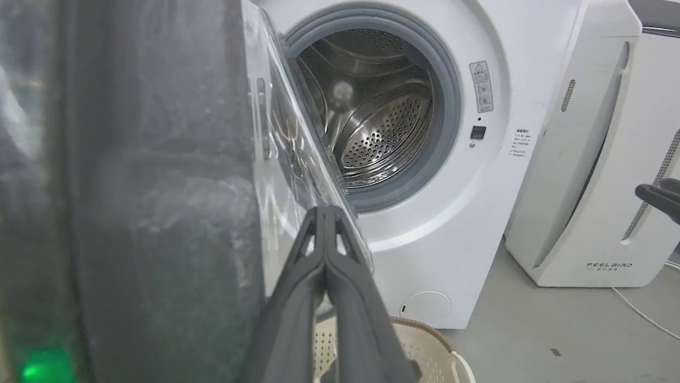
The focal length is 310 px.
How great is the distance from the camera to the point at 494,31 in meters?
0.447

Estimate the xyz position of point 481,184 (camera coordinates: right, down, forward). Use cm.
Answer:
(24.8, -1.2, 55.0)

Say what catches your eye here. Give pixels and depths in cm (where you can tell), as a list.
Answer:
- white FEELBAIR appliance (592, 185): 74.0 cm
- door (294, 138)

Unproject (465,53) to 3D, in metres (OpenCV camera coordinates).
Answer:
(0.190, -0.210, 0.472)

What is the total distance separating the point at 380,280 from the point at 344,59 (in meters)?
0.546

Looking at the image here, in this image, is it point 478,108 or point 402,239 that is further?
point 402,239

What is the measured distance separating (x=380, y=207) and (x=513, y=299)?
56.0 cm

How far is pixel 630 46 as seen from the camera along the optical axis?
2.043 ft

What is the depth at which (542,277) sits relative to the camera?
878 millimetres

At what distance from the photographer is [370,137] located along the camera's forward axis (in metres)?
0.868

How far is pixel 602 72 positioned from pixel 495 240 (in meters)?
0.479

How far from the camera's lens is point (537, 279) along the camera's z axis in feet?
2.925

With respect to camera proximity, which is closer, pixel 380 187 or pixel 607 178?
pixel 380 187

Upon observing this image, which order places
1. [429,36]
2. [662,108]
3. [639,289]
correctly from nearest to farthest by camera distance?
[429,36]
[662,108]
[639,289]

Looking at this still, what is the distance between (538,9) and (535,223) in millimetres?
663

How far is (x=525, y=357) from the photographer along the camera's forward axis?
0.682 m

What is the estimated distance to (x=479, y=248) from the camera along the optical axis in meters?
0.608

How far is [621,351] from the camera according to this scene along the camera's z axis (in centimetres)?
70.7
